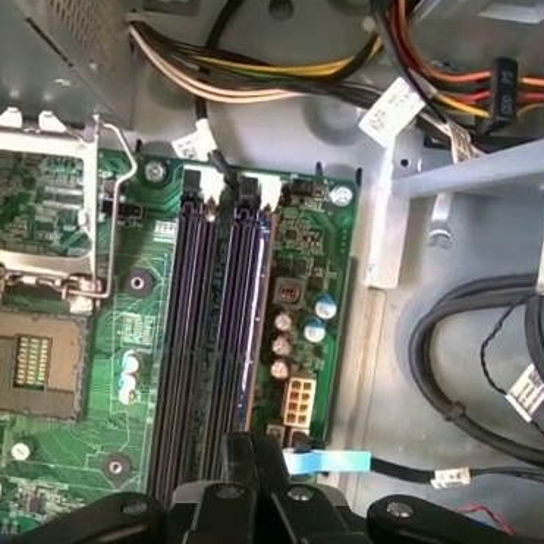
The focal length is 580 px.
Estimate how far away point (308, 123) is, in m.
0.231
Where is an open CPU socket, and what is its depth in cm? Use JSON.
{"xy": [35, 352], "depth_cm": 22.7}
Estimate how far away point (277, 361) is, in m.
0.215
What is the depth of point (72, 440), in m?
0.230
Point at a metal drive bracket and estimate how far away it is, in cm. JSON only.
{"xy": [533, 156], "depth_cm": 12.3}
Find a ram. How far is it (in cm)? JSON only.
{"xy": [250, 352], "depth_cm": 19.8}
